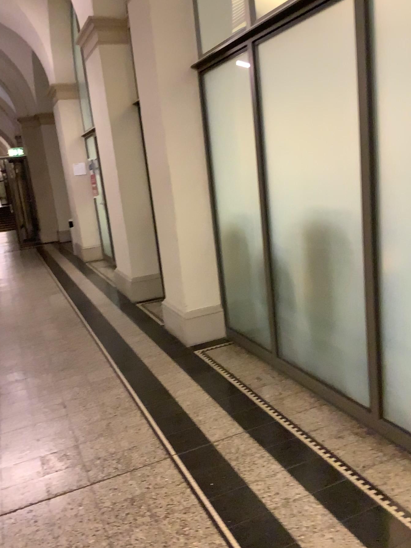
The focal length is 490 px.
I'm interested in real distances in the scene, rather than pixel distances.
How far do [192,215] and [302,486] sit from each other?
231cm

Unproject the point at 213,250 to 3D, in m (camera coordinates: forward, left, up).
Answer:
(4.08, -0.06, 0.20)

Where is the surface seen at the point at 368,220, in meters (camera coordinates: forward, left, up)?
(2.27, -0.76, 0.25)

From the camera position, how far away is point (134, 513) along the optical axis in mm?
2122

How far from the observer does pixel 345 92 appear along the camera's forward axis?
2.31 meters

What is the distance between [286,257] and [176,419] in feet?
3.94

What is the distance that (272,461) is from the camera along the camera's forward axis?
93.3 inches

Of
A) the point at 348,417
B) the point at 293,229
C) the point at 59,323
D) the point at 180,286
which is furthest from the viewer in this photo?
the point at 59,323

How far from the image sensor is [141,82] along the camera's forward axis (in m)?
3.93

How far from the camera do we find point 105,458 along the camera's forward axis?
8.35 feet

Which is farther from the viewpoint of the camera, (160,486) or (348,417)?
(348,417)

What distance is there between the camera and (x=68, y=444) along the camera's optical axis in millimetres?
2716

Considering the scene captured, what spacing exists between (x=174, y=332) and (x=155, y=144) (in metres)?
1.56

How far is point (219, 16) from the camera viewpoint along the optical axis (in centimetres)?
375

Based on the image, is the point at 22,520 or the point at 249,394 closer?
the point at 22,520

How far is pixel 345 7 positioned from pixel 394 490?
214cm

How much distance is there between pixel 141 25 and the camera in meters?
3.68

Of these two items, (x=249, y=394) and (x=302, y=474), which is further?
(x=249, y=394)

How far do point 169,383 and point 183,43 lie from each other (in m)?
2.51

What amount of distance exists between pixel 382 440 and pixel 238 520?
88 centimetres

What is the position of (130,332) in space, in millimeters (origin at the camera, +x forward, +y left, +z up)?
(4511, 691, -541)

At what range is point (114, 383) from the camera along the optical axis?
11.4 ft

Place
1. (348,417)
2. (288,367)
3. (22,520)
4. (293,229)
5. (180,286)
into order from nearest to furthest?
(22,520) < (348,417) < (293,229) < (288,367) < (180,286)
